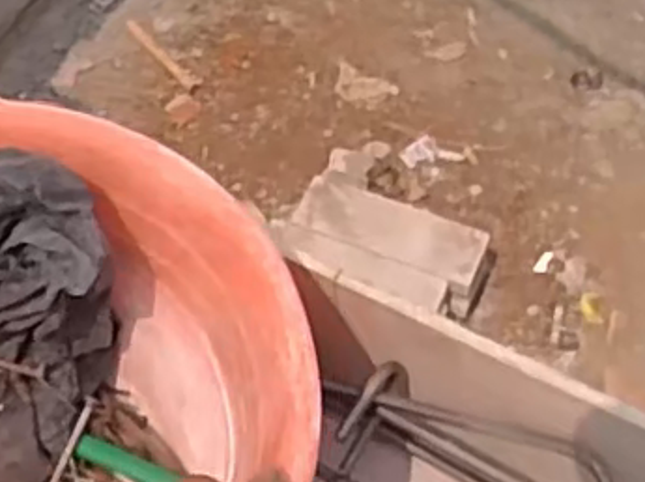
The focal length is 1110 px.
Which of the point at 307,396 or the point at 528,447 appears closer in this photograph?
the point at 307,396

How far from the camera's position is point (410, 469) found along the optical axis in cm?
63.1

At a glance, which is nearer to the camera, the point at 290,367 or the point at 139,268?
the point at 290,367

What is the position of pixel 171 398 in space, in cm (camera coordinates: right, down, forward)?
(-7.3, 7.6, 53.6)

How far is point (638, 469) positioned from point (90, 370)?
0.255m

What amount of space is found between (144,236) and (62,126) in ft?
0.206

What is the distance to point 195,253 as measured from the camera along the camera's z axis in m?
0.488

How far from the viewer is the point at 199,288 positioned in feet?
1.625

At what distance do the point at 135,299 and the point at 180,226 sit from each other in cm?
5.9

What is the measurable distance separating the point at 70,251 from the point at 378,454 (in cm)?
25.3

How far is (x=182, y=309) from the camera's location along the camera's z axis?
0.511 m

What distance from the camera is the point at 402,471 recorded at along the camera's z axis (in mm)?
632

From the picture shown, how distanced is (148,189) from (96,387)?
0.119 metres

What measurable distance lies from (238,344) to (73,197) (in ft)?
0.310

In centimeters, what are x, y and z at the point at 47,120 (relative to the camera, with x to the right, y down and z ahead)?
(-12.4, -5.4, 48.9)

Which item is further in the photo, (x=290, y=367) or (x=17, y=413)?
(x=17, y=413)

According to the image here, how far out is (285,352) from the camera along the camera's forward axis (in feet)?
1.452

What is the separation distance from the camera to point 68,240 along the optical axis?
1.517 ft

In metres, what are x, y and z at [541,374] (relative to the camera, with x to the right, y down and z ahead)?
(0.093, 0.057, 0.489)

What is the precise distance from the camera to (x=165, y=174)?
0.482 meters

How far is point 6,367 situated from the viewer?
1.736ft
